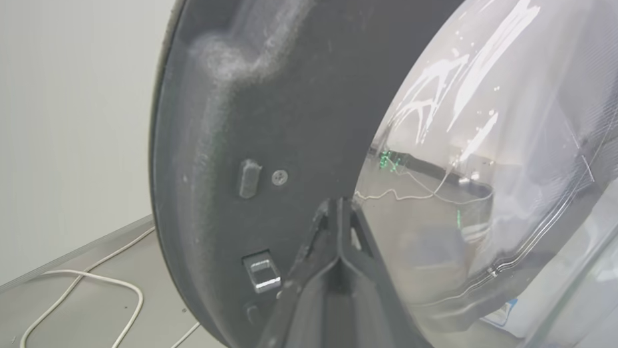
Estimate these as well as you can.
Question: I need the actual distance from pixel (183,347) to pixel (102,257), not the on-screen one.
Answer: 39.7 cm

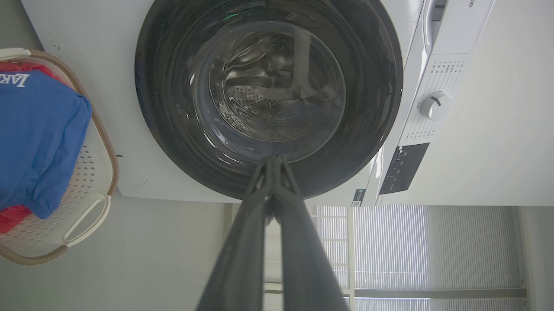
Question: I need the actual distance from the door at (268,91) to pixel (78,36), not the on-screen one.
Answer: 38.5 cm

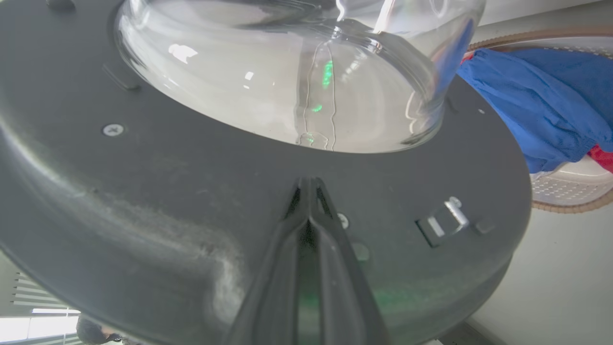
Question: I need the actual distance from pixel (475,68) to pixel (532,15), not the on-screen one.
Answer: 13.3 cm

